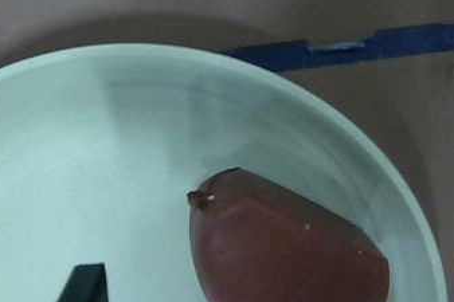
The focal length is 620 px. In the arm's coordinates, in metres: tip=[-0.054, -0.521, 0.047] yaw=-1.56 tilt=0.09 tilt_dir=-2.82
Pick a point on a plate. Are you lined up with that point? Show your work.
Plate: pixel (61, 161)
Spot straight below the gripper: (272, 245)
Error right in the picture ≈ -0.068 m
Error up in the picture ≈ 0.015 m
Picture right, in the arm's axes = (cos(yaw), sin(yaw)) = (cos(-1.56), sin(-1.56)) = (0.011, -1.000)
Picture up, in the arm's axes = (-sin(yaw), cos(yaw)) = (1.000, 0.011)
Move = error right × picture right + error up × picture up = -0.068 × (0.011, -1.000) + 0.015 × (1.000, 0.011) = (0.014, 0.068) m
New position = tip + move = (-0.054, -0.521) + (0.014, 0.068) = (-0.040, -0.453) m
Distance to move = √(0.014² + 0.068²) = 0.069 m
Lined up (within 0.02 m)? 0.069 ≥ 0.02, so no
